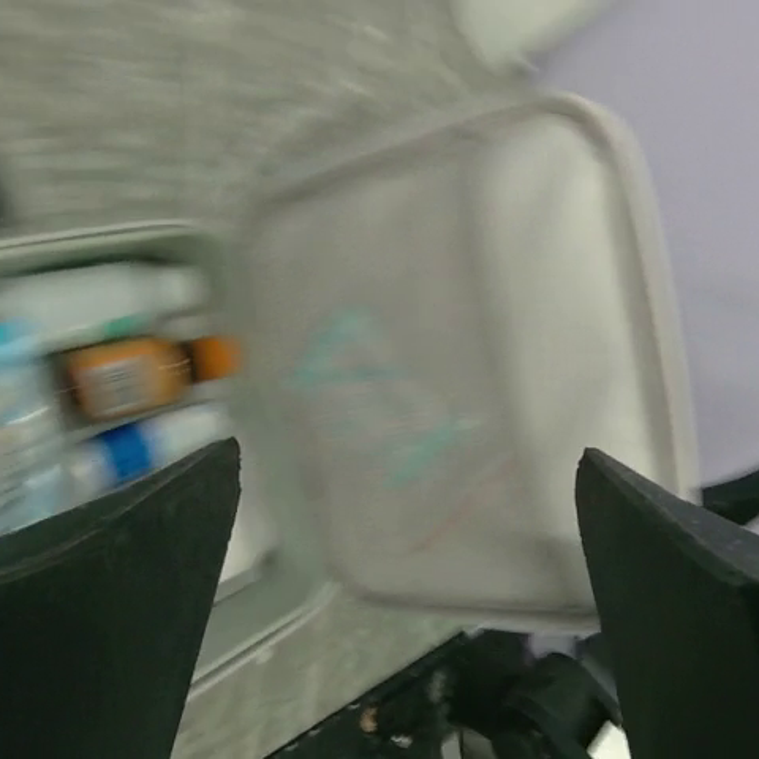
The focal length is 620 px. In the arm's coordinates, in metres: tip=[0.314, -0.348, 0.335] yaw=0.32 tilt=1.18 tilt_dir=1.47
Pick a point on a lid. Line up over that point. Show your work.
Lid: pixel (459, 315)
Where the gripper would land: (69, 453)
Error right in the image ≈ 0.112 m
Error up in the image ≈ 0.069 m
Image right, in the arm's axes = (cos(yaw), sin(yaw)) = (cos(0.32), sin(0.32)) = (0.949, 0.315)
Image up, in the arm's axes = (-sin(yaw), cos(yaw)) = (-0.315, 0.949)
Move = error right × image right + error up × image up = 0.112 × (0.949, 0.315) + 0.069 × (-0.315, 0.949) = (0.085, 0.101) m
New position = tip + move = (0.314, -0.348) + (0.085, 0.101) = (0.399, -0.247) m
Length of the move = √(0.085² + 0.101²) = 0.132 m
Lined up before the move (within 0.02 m)? 0.132 ≥ 0.02, so no
